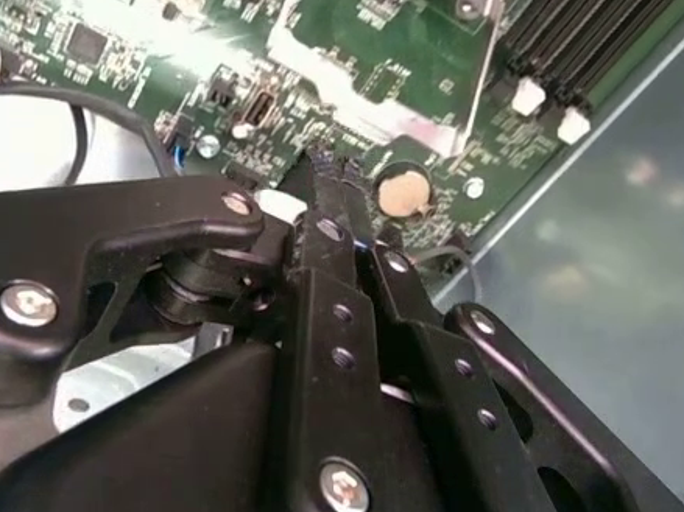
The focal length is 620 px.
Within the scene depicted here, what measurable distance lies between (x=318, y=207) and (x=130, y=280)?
5.2cm

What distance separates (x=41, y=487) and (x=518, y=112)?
0.204 metres

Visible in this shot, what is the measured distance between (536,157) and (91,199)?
0.184 m

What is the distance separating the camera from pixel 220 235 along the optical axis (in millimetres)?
104

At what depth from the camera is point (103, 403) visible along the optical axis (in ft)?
0.575

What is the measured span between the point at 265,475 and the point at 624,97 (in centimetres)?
19.8

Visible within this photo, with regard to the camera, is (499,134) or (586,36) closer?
(586,36)

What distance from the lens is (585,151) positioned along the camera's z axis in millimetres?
225

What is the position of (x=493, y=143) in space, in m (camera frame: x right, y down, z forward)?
(0.055, -0.041, 0.229)

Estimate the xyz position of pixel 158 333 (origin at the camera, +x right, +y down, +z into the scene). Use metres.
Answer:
(-0.031, 0.013, 0.102)

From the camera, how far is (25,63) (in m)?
0.193

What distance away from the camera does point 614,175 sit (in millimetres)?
210

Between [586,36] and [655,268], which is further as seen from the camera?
[586,36]

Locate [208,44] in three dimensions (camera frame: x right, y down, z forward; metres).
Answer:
(-0.044, -0.069, 0.196)

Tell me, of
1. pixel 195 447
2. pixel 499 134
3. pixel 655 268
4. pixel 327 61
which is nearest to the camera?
pixel 195 447

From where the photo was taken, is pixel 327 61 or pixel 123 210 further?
pixel 327 61

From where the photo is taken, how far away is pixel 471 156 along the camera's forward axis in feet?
0.760

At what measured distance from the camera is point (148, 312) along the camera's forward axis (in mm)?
105

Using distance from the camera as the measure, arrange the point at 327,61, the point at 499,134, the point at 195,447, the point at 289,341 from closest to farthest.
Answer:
the point at 195,447
the point at 289,341
the point at 327,61
the point at 499,134

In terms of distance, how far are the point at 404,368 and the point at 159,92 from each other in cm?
14.6

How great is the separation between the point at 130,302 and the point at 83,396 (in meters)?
0.086

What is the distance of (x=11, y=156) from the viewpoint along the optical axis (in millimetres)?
227

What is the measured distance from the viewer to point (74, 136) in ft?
0.733
